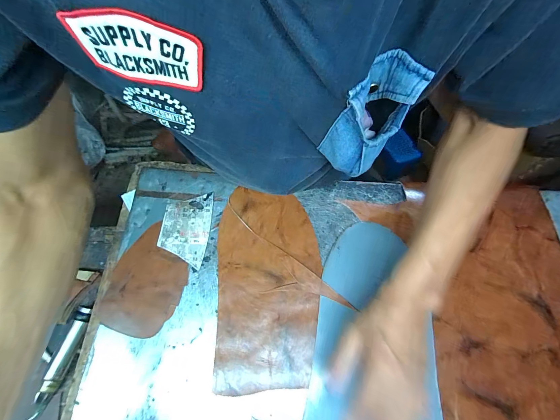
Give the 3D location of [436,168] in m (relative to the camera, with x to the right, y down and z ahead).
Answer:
(0.184, -0.048, 0.303)

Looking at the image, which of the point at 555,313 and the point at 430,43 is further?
the point at 555,313

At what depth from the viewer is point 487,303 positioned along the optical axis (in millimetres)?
361

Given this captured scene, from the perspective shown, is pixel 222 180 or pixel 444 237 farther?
pixel 222 180

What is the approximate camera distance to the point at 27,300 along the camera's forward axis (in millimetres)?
221

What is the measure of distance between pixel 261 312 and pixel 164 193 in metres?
0.247

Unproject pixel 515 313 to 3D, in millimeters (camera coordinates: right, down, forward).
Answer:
(326, 144, 358)

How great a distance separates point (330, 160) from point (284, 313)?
0.221 m

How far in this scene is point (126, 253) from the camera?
1.270 ft

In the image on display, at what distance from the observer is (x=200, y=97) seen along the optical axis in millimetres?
196

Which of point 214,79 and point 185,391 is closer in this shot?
point 214,79

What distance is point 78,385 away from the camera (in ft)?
1.081

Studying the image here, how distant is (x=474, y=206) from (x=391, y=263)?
145 mm

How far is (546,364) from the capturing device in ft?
1.097

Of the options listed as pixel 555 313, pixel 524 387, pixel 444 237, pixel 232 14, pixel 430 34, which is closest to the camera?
pixel 232 14

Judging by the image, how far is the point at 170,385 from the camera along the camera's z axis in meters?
0.332

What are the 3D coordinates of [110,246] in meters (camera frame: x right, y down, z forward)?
(-0.264, 0.058, 0.404)

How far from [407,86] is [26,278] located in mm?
349

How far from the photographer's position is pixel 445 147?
300 millimetres

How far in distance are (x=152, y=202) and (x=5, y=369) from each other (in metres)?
0.255

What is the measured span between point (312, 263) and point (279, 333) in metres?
0.107

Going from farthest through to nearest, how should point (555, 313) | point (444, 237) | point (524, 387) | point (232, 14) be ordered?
point (555, 313), point (524, 387), point (444, 237), point (232, 14)

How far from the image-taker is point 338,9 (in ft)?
0.474
